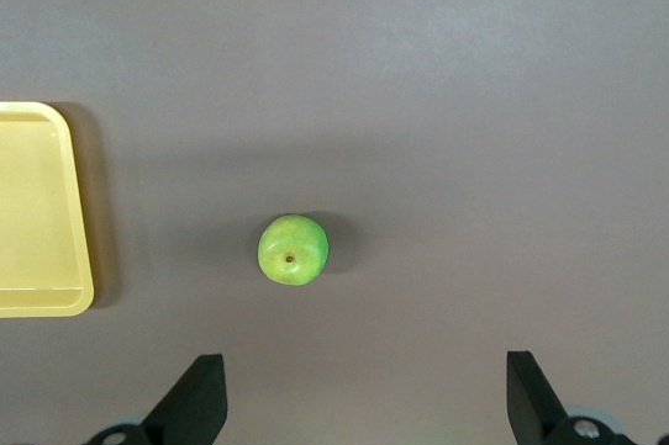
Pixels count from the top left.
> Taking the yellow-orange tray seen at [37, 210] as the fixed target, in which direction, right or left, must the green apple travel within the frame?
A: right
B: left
B
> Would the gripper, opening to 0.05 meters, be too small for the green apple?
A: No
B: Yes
B
